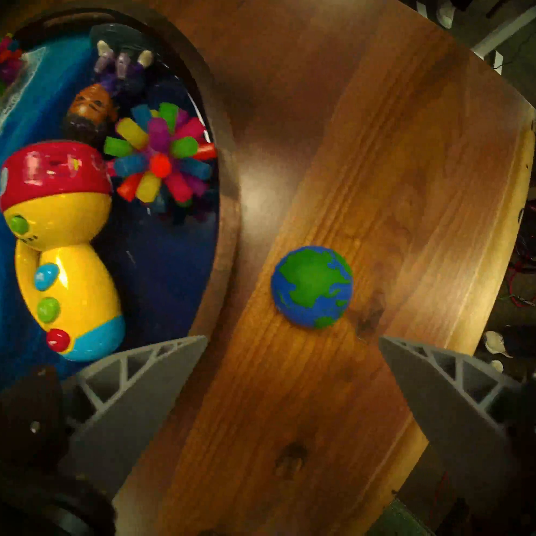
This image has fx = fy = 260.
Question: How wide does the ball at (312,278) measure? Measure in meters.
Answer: 0.059 m.

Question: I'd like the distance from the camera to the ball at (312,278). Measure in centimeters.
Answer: 17.8 cm.

